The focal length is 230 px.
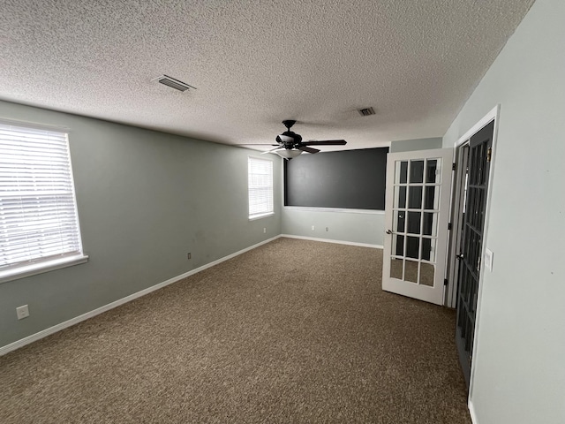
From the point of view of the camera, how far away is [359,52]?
1359 millimetres

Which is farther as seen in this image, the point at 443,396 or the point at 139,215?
the point at 139,215

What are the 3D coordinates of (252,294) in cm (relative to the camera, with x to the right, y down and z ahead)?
(-44, 119, 326)

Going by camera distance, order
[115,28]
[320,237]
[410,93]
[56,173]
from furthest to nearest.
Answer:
[320,237]
[56,173]
[410,93]
[115,28]

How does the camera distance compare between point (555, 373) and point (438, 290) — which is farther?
point (438, 290)

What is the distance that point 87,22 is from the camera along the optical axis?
108 cm

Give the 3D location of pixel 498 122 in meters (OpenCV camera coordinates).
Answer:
(1.27, -0.53, 1.33)

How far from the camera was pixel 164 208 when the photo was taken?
3.54m

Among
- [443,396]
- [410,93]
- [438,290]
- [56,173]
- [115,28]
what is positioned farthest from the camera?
[438,290]

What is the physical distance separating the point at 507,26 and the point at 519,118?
1.60 feet

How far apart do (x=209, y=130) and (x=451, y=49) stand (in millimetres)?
2862

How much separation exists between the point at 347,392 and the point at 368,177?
15.0 ft

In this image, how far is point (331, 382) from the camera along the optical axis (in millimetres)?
1812

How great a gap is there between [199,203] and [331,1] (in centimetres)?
367

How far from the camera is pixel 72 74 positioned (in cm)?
159

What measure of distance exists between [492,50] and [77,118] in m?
3.76

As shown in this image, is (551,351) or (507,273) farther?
(507,273)

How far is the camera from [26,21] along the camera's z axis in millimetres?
1064

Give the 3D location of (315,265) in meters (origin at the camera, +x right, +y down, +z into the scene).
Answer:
(0.64, 1.03, 4.37)

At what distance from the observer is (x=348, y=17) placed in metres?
1.07

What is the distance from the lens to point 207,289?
11.3 feet

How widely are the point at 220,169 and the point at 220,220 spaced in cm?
103

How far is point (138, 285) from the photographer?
3.24 metres
